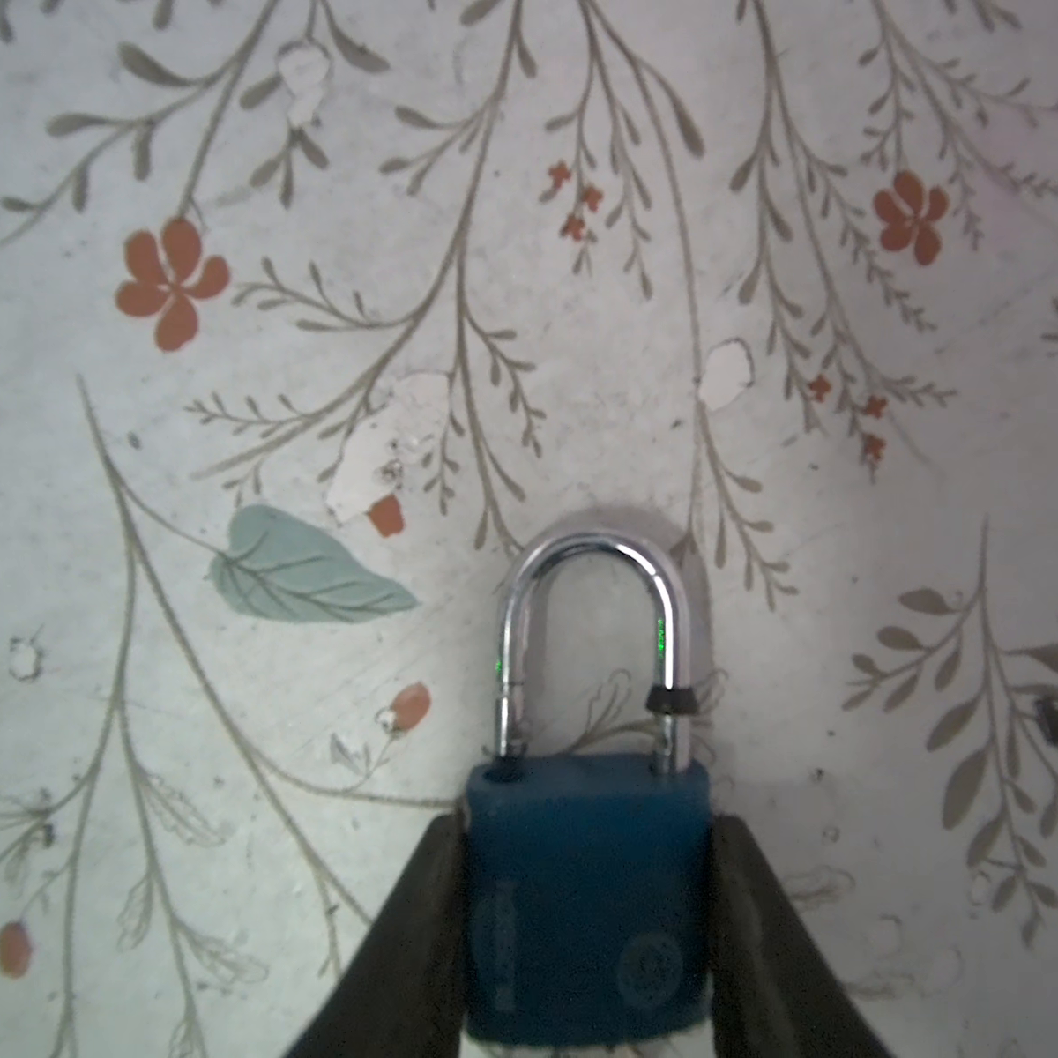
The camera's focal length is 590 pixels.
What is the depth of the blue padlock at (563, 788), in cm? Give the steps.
Real size ~ 3.6 cm
Opposite edges: (466, 788), (709, 788)
Size in the image = 709 - 466 = 243 px
Distance from the camera = focal length * real size / size in the image = 590 * 3.6 / 243 = 8.7 cm
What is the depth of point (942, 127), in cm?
10.5
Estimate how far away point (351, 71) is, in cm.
10.0
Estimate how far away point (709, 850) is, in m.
0.089
